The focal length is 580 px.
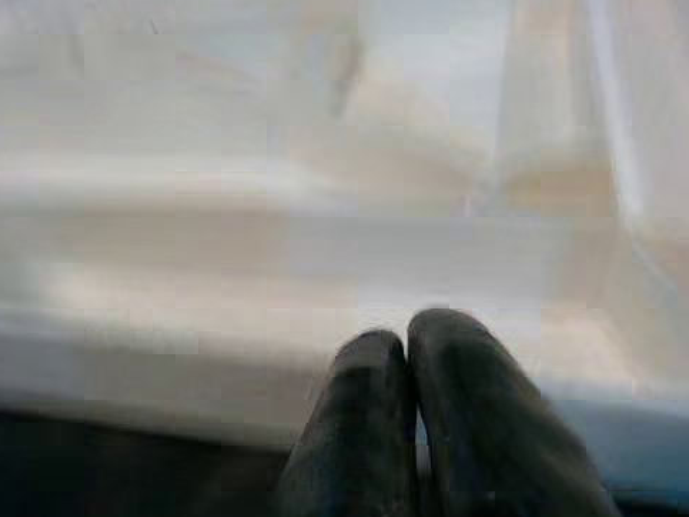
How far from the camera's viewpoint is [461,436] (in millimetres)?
64

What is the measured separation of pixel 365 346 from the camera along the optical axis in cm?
7.8

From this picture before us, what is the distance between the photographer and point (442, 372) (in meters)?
0.074

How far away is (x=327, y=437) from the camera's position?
6.3cm

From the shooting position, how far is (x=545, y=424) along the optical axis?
6.6cm

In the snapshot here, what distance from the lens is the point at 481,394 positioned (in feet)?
0.225

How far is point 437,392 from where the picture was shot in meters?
0.072

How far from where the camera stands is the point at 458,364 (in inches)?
2.91

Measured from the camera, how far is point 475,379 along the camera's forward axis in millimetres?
71
